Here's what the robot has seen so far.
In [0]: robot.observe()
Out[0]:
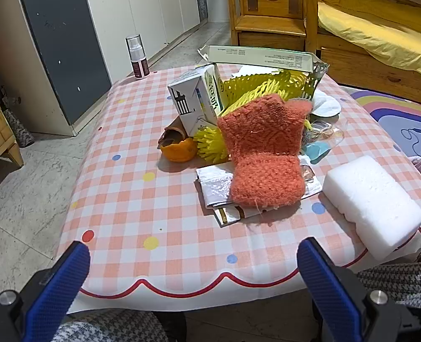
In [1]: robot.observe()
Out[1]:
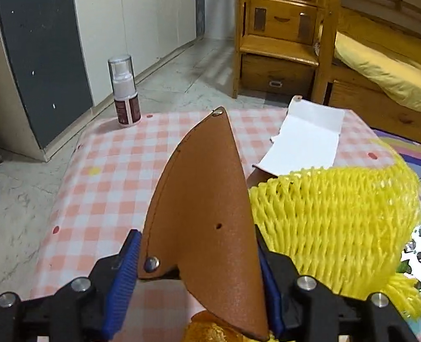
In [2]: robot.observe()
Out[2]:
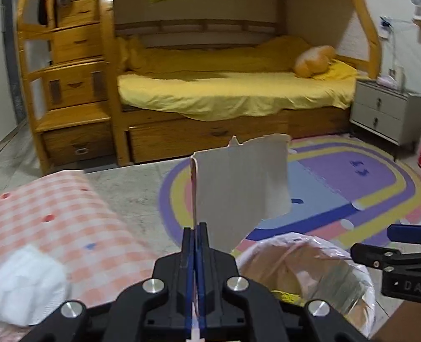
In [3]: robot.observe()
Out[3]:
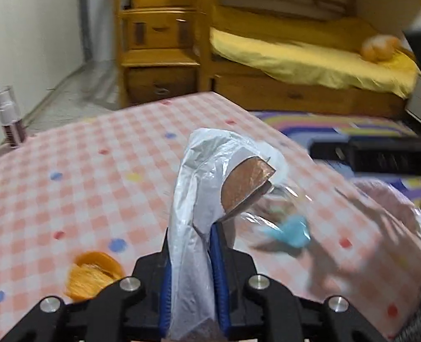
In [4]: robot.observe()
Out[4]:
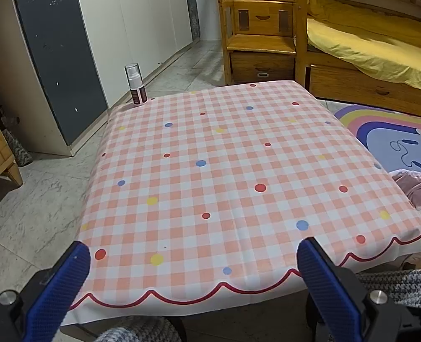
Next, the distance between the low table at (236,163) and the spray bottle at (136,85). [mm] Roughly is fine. 307 millimetres
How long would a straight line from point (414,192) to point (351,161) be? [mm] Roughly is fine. 380 millimetres
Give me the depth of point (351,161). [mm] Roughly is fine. 353 millimetres
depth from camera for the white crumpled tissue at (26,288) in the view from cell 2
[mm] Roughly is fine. 158 millimetres
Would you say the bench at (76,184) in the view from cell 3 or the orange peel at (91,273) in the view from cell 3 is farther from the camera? the bench
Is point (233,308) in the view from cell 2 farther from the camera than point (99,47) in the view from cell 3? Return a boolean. false
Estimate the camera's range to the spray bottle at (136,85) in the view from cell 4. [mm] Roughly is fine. 528 millimetres
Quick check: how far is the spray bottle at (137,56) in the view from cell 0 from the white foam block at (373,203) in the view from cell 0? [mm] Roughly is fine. 483 millimetres
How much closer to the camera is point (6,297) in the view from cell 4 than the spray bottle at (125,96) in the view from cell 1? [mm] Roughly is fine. 255 millimetres
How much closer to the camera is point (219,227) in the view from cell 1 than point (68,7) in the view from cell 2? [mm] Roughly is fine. 1467 millimetres
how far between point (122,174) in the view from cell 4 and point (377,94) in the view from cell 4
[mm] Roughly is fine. 1494 millimetres
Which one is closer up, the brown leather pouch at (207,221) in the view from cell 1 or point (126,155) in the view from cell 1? the brown leather pouch at (207,221) in the view from cell 1
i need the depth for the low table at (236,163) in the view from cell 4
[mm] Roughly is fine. 372 millimetres
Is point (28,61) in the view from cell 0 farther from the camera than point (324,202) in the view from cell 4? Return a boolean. true
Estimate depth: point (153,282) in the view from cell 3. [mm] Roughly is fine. 73 millimetres
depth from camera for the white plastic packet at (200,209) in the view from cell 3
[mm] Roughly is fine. 102 millimetres
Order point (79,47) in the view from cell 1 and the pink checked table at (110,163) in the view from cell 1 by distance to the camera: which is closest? the pink checked table at (110,163) in the view from cell 1
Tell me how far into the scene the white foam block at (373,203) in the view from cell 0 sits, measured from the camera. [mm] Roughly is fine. 201 millimetres
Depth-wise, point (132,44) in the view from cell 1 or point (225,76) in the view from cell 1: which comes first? point (132,44) in the view from cell 1
